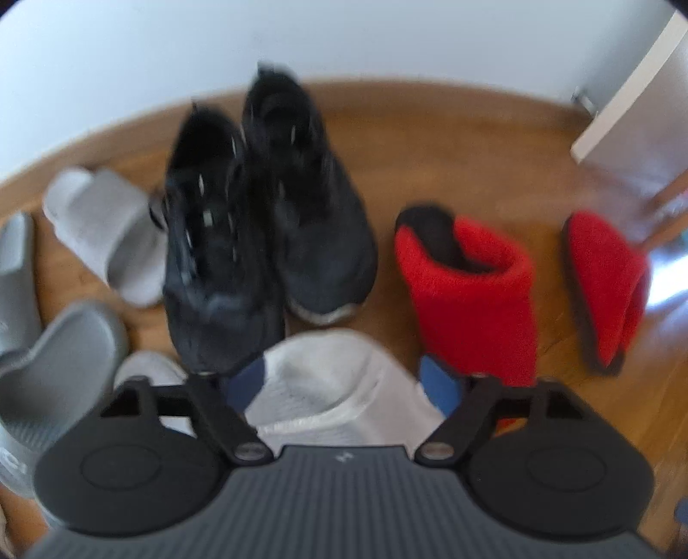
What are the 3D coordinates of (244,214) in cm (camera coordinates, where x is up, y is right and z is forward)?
(5.4, -7.7, 22.6)

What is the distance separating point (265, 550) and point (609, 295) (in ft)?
1.378

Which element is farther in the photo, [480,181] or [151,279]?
[480,181]

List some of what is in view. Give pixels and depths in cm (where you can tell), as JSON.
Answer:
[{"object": "white shoe", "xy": [327, 387]}, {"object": "black sneakers", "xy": [258, 240], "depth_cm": 23.7}]

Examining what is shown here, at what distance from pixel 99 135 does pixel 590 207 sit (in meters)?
0.739

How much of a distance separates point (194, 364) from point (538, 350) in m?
0.330

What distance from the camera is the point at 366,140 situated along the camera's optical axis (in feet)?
1.209

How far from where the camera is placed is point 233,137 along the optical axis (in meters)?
0.227

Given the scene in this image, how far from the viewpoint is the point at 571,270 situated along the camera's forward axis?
1.170ft

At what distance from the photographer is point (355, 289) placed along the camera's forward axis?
249 mm

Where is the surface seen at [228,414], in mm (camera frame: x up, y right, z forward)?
(-33, -31, 76)

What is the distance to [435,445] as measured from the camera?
65 millimetres

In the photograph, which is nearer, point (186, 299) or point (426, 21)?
point (186, 299)

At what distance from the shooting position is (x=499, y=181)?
387 millimetres

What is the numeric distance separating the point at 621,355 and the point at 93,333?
594 mm

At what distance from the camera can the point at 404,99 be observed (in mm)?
405

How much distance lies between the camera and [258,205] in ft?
0.793

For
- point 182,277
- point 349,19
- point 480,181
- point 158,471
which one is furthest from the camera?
point 480,181
